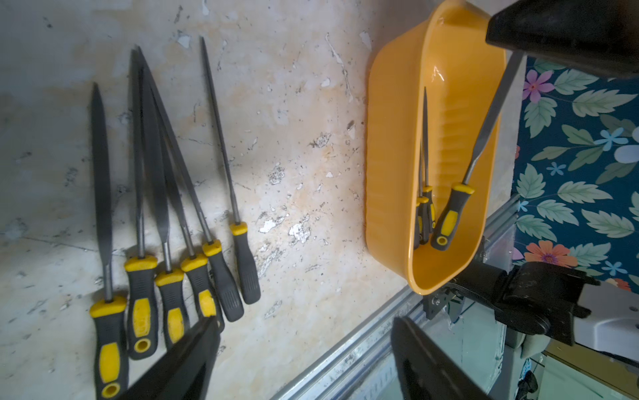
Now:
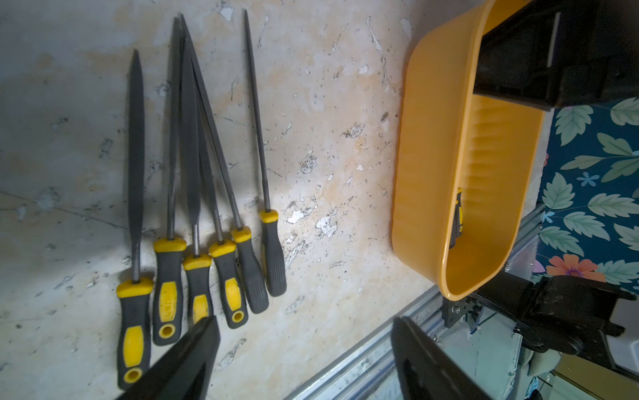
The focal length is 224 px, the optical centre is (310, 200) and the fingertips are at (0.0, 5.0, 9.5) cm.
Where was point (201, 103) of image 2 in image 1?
[163, 127]
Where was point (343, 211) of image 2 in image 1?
[315, 217]
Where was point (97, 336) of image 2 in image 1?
[73, 355]
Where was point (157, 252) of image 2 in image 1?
[129, 271]
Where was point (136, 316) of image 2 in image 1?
[111, 333]
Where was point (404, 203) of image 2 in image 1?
[374, 205]
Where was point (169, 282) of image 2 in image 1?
[142, 299]
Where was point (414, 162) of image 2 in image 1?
[379, 166]
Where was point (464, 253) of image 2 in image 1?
[434, 248]
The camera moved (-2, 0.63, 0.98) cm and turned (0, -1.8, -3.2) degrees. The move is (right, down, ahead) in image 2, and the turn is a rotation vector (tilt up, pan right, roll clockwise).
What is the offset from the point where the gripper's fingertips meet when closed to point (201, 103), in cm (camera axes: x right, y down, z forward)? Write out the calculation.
Match in image 1: (163, 127)
Lens distortion: small
Corrected for the turn = (163, 127) rotated by (0, 1.8, 3.2) degrees = (177, 121)
Parallax in x = 177 − 201 = -24 px
Pixels from centre = 177 − 310 = -133 px
Depth = (focal length × move right − pixels from centre × move ahead) ÷ parallax = (224 × (-2) − (-133) × 0.98) ÷ (-24) = (-448 − (-130.34)) ÷ (-24) = -317.66 ÷ (-24) = 13.2 cm
Right of the camera ≈ -6.4 cm
Down from the camera ≈ -5.4 cm
Offset = (right, down, depth) − fingertips = (-6.4, -5.4, 13.2) − (0.0, 5.0, 9.5) = (-6.4, -10.4, 3.7) cm
Would the fingertips close on that exact spot? no
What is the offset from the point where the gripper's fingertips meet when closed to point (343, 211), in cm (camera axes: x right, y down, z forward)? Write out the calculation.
Match in image 1: (315, 217)
Lens distortion: small
Corrected for the turn = (315, 217) rotated by (0, 1.8, 3.2) degrees = (321, 217)
Parallax in x = 321 − 343 = -22 px
Pixels from centre = 321 − 310 = 11 px
Depth = (focal length × move right − pixels from centre × move ahead) ÷ parallax = (224 × (-2) − 11 × 0.98) ÷ (-22) = (-448 − 10.78) ÷ (-22) = -458.78 ÷ (-22) = 20.9 cm
Right of the camera = (x − centre x) × depth ÷ focal length = (343 − 310) × 20.9 ÷ 224 = 3.1 cm
Down from the camera = (y − centre y) × depth ÷ focal length = (211 − 200) × 20.9 ÷ 224 = 1.0 cm
Offset = (right, down, depth) − fingertips = (3.1, 1.0, 20.9) − (0.0, 5.0, 9.5) = (3.1, -4.0, 11.4) cm
Would the fingertips close on that exact spot? no
